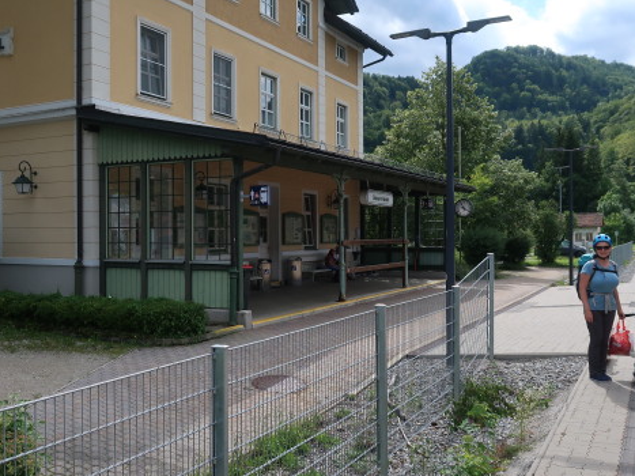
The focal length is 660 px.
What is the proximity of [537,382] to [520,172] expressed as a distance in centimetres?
2984

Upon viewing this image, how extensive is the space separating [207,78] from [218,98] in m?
0.87

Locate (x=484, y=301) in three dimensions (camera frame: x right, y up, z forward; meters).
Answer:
(2.22, -0.84, 8.81)

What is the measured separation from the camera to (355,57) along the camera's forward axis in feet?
81.3

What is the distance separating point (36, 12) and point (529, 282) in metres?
20.1

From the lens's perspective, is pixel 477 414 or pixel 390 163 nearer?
pixel 477 414

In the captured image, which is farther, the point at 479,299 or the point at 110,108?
the point at 110,108

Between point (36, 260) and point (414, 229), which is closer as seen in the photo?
point (36, 260)

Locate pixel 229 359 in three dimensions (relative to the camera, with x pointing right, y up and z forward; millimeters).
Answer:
(-471, -647, 3490)

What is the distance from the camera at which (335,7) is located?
2272 centimetres

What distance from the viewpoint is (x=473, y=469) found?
15.5 ft

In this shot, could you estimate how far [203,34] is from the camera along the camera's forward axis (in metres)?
16.2

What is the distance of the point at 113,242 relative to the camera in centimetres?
1325

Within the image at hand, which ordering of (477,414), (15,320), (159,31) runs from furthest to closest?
(159,31), (15,320), (477,414)

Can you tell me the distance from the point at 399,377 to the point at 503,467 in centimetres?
109

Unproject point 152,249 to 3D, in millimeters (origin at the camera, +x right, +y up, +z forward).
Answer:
(-3243, -227, 12887)

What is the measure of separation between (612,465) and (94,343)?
8057 millimetres

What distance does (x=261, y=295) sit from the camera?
17.0 m

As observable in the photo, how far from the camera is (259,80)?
18.6 meters

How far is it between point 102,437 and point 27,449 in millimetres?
315

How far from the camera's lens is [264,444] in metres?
3.75

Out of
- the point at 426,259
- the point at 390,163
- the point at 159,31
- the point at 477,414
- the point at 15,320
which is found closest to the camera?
the point at 477,414

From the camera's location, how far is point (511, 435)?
625 centimetres
